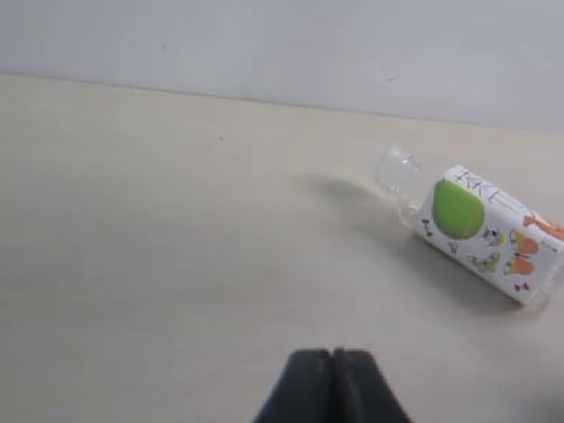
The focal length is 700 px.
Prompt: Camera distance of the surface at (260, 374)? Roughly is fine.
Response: It's about 42 centimetres away.

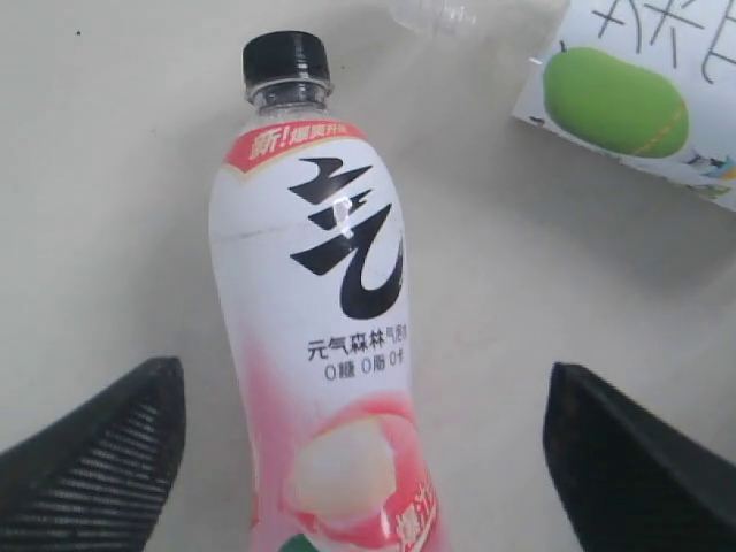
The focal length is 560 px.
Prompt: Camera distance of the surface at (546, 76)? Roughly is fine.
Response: It's about 19 centimetres away.

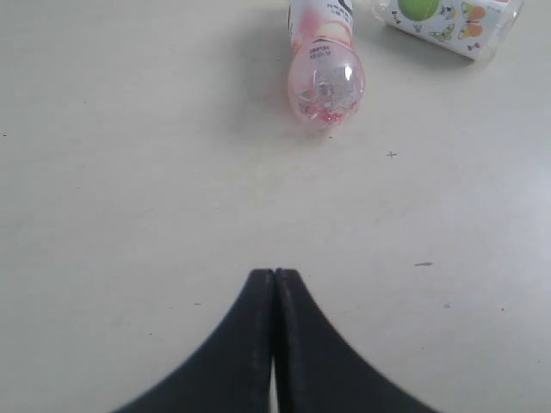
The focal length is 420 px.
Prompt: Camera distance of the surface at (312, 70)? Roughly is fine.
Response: It's about 34 centimetres away.

